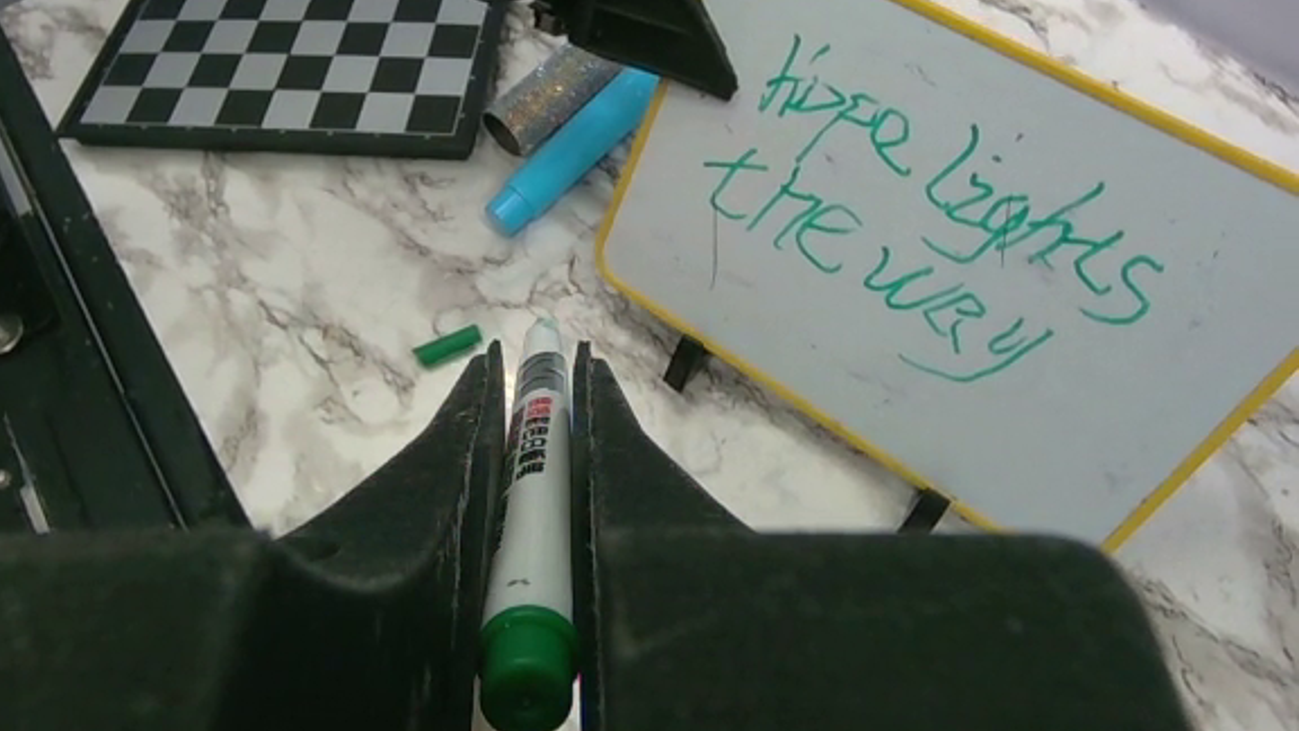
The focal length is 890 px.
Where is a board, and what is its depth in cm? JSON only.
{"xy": [224, 57], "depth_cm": 67.1}
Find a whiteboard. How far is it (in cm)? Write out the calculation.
Location: (1015, 278)
Edge pixels: (648, 118), (1255, 406)
Size in the image = sqrt((1255 - 648)**2 + (406 - 118)**2) = 672 px
Physical size ~ 29.8 cm
Distance = focal length * physical size / size in the image = 890 * 29.8 / 672 = 39.5 cm
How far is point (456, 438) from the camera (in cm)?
11.0
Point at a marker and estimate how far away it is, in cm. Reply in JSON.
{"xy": [528, 637], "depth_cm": 8.3}
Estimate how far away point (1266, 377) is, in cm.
35.5
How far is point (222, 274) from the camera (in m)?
0.590
